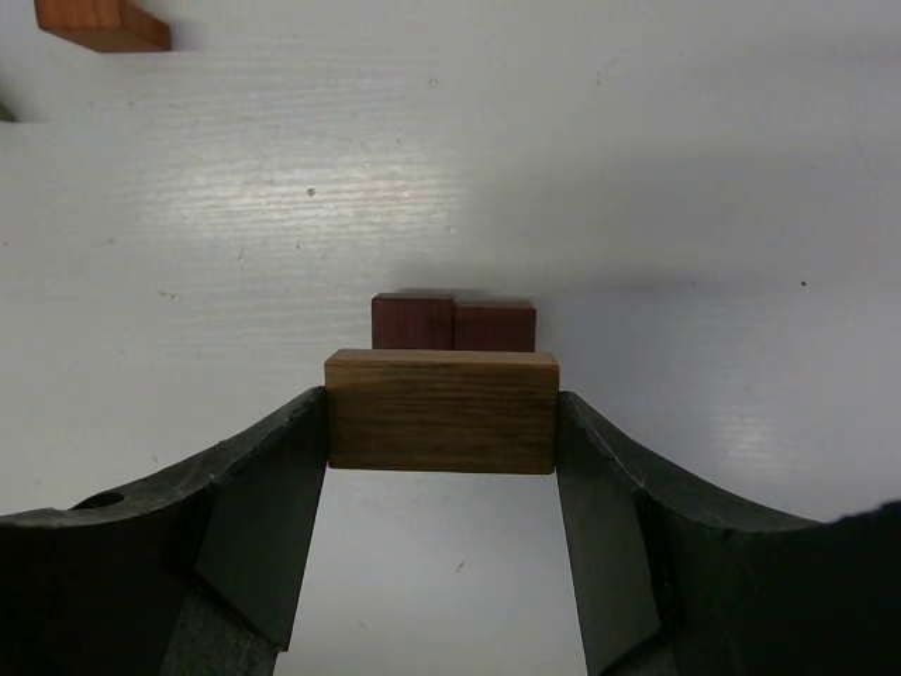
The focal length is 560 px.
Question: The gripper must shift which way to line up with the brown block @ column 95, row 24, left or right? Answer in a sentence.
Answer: To center on the brown block @ column 95, row 24, the arm must translate left.

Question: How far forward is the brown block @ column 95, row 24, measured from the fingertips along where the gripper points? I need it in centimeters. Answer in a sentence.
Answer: Ignoring sideways offset, the brown block @ column 95, row 24 is ahead of the fingertips along the gripper's pointing direction by 11.6 centimeters.

